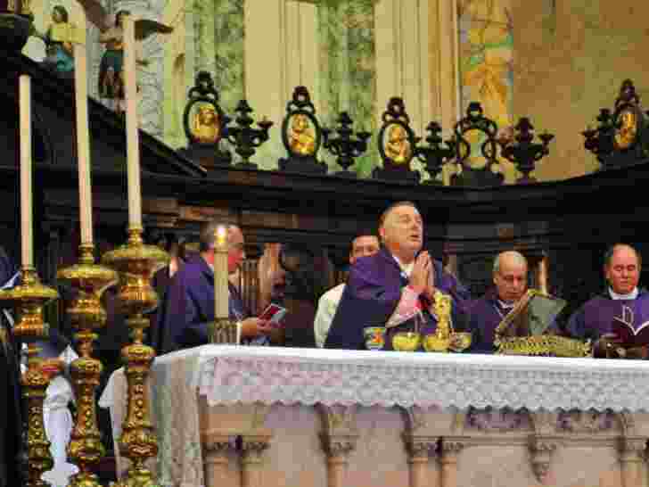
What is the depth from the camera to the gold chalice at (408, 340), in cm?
1528.1
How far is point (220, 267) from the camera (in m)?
13.578
